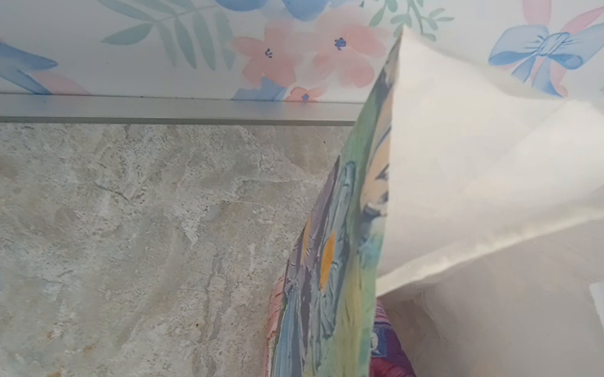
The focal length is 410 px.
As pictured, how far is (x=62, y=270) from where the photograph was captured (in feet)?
1.090

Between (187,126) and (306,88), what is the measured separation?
126mm

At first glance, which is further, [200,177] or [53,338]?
[200,177]

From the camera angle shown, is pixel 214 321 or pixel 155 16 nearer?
pixel 214 321

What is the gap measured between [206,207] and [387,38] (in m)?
0.227

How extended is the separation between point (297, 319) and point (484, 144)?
9.2 centimetres

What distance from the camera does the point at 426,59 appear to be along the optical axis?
0.119 meters

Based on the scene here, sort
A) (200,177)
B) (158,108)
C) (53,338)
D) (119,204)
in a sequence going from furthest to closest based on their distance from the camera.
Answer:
(158,108), (200,177), (119,204), (53,338)

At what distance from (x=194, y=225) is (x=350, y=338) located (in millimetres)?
298

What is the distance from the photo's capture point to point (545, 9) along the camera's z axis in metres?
0.407

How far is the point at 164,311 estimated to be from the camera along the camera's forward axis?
1.081 ft

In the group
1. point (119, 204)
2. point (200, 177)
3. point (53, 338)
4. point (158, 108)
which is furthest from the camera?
point (158, 108)

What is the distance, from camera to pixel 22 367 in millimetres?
298

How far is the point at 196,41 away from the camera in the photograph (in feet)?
1.276

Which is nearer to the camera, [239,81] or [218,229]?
[218,229]

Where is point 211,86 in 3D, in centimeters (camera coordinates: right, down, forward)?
(-8.5, -8.8, 43.4)

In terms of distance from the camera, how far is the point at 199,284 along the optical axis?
34.3 cm

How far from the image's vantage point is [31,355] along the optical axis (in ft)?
0.991

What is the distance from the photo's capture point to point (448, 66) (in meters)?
0.119

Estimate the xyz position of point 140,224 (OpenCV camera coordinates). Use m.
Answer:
(-0.132, 0.031, 0.358)

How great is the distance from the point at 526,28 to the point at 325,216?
40.0 centimetres

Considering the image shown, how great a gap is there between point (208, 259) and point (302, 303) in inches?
8.59

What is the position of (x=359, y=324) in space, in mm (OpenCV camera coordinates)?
(12, 27, 83)
